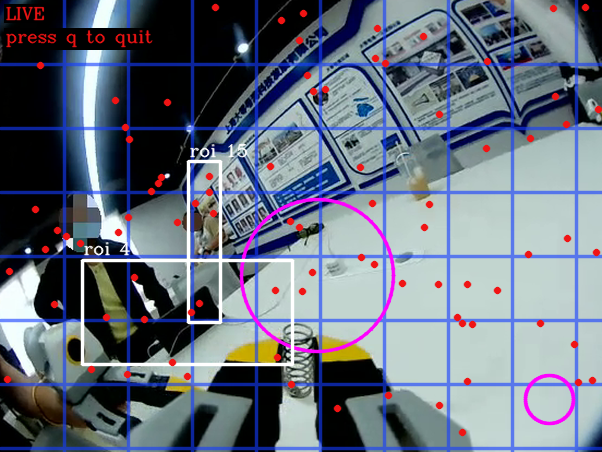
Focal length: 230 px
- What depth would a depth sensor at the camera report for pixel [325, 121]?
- 218 cm
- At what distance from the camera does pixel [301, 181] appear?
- 270 cm
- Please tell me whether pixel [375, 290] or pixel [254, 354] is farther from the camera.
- Pixel [375, 290]
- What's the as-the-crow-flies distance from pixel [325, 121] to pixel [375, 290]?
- 215 cm
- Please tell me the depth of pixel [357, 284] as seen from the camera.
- 45 cm
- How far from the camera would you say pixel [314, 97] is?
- 210 cm
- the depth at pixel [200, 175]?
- 390 cm
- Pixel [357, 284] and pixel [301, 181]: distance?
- 235 cm
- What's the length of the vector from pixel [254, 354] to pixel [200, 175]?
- 437 cm
